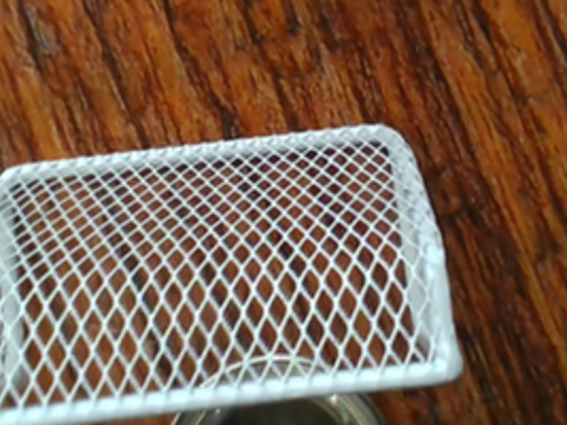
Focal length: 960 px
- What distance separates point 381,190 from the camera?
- The camera is 27.4 cm from point 381,190.
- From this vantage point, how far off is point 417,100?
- Close to 27.6 cm.
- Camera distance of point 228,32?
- That's 27.7 cm.
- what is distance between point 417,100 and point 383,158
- approx 2.0 cm
